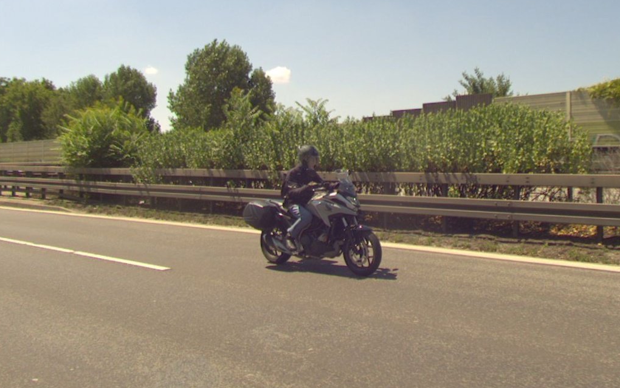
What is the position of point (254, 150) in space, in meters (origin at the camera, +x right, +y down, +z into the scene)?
(-1.26, -0.99, 13.96)

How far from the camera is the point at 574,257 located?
871cm

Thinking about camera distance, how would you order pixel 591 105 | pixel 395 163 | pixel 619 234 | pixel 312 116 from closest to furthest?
1. pixel 619 234
2. pixel 395 163
3. pixel 312 116
4. pixel 591 105

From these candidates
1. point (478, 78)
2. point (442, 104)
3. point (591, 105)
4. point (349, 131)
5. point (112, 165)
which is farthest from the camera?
point (442, 104)

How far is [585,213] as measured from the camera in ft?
28.6

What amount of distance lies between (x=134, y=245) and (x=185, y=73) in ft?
172

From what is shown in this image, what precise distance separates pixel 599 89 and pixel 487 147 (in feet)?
67.1

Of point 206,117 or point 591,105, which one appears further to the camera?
point 206,117

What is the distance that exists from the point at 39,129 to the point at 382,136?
7790cm

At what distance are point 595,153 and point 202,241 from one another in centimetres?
677

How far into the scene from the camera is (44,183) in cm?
2170

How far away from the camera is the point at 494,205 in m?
10.0

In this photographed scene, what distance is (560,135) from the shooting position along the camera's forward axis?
33.1ft

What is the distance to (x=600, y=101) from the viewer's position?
90.3 ft

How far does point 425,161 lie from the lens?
426 inches

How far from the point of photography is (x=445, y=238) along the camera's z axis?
1066 cm

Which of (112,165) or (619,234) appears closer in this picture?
(619,234)

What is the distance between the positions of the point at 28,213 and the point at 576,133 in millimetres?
17072

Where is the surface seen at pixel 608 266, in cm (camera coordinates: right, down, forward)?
(410, 96, 824)

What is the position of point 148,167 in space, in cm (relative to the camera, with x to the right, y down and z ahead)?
(-434, -72, 1654)

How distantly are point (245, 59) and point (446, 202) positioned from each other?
5505cm

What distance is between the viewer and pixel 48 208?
19.9m

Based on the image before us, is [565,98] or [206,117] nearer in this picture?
[565,98]
